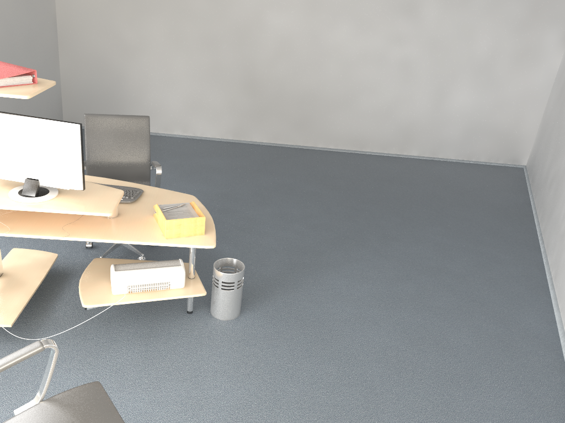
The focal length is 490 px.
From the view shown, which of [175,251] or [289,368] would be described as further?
[175,251]

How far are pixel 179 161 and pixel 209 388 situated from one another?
3.84 m

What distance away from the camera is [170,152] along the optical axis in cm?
638

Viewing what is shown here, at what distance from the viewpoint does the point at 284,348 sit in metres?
3.11

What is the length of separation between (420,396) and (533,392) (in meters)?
0.75

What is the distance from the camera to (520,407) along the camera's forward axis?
9.45 feet

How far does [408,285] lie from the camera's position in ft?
13.2

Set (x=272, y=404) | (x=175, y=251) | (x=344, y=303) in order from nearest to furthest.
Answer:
(x=272, y=404) → (x=344, y=303) → (x=175, y=251)

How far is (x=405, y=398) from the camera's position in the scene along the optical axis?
284 cm

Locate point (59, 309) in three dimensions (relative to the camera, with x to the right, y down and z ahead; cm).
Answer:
(-146, 64, 321)

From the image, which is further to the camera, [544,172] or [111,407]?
[544,172]

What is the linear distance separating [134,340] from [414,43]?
5637mm

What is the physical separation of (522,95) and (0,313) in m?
7.20

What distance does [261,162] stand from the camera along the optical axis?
6.46 metres

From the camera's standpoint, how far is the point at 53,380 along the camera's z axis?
8.71ft

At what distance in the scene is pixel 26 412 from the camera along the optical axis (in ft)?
5.95

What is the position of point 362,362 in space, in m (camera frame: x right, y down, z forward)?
(0.51, 0.95, 3.08)

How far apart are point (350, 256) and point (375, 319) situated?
912 mm

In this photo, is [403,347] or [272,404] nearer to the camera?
[272,404]

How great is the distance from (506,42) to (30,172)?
21.7 ft

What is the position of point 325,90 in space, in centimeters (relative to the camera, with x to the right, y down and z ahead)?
(62, -174, 698)

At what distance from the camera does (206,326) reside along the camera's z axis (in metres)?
3.23

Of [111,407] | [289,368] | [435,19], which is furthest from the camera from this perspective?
[435,19]
